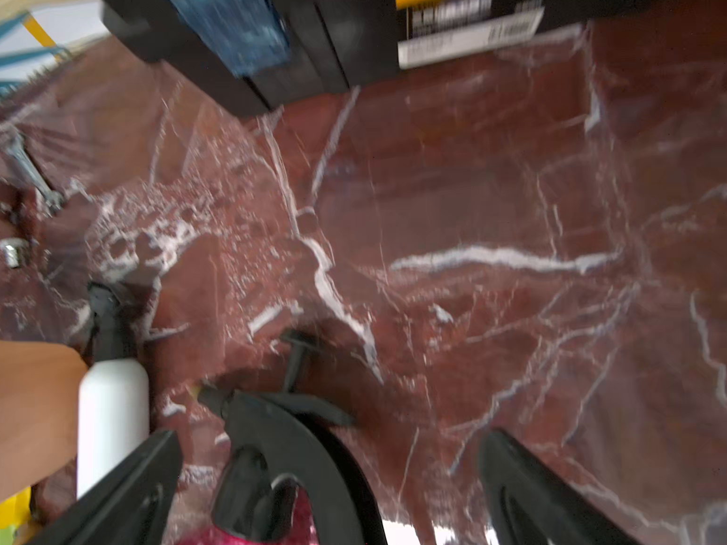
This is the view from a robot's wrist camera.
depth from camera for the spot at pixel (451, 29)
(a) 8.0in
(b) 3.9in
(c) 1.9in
(a) 8.0in
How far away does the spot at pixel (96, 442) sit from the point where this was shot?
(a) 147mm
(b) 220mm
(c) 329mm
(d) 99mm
(b) 220mm
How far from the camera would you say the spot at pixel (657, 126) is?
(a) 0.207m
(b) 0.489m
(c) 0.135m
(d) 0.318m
(a) 0.207m
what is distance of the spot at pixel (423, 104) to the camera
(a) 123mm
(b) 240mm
(b) 240mm
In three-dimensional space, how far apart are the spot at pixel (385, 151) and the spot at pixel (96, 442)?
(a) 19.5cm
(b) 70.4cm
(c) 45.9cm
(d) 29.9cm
(d) 29.9cm
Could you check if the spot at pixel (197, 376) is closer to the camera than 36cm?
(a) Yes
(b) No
(a) Yes
